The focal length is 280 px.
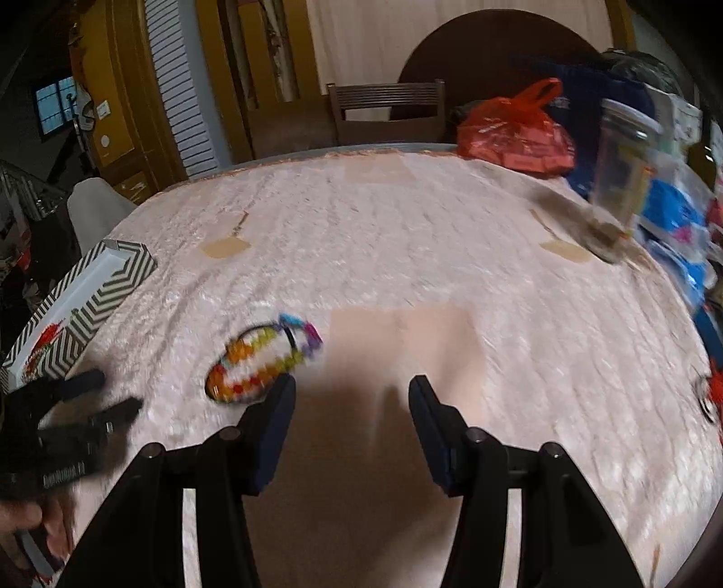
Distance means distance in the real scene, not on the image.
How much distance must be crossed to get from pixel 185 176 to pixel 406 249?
4.247 feet

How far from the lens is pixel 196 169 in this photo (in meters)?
1.033

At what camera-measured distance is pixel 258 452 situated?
2.73 inches

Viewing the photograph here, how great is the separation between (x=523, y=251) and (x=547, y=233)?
6.6 cm

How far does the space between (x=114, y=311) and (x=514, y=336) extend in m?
0.412

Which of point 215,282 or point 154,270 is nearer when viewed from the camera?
point 215,282

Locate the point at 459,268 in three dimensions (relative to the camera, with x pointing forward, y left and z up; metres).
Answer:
(0.221, -0.094, 0.035)

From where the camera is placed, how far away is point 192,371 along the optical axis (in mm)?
181

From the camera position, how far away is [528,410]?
13.1cm

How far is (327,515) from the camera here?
10.9 cm

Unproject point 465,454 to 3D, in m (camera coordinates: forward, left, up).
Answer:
(0.068, -0.034, -0.043)

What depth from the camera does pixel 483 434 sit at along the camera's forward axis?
0.072 metres

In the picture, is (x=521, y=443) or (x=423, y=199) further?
(x=423, y=199)

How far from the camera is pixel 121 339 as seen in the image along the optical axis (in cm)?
21.6

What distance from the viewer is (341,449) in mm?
134

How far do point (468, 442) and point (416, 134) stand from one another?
971 millimetres

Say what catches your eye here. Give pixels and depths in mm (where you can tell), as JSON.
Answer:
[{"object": "beaded bracelet", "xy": [262, 362]}, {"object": "tablecloth", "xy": [406, 253], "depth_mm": 245}]

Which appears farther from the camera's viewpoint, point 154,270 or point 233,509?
point 154,270
